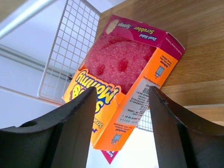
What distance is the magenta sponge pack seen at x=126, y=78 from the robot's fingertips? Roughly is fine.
1 in

